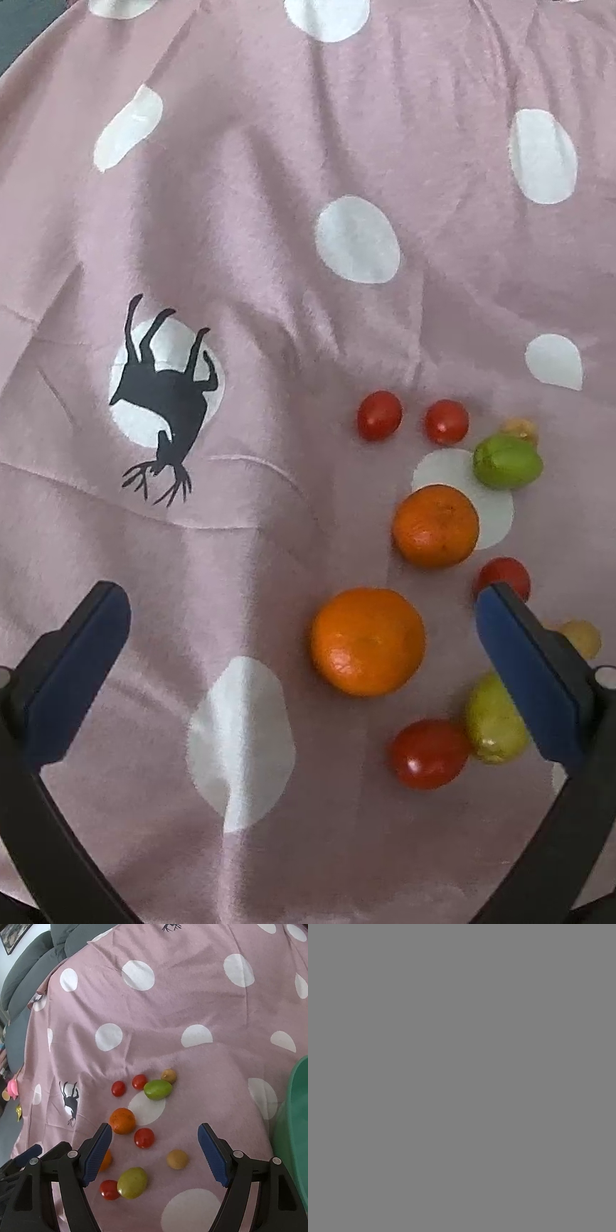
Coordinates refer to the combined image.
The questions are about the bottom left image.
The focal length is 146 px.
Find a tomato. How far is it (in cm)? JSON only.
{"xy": [144, 1138], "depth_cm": 18.7}
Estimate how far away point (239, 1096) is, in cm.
17.0
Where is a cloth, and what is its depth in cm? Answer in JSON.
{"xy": [179, 1007], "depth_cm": 26.0}
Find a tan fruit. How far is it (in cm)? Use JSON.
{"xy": [177, 1159], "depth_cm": 15.5}
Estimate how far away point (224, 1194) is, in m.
0.118
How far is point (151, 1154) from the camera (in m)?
0.189
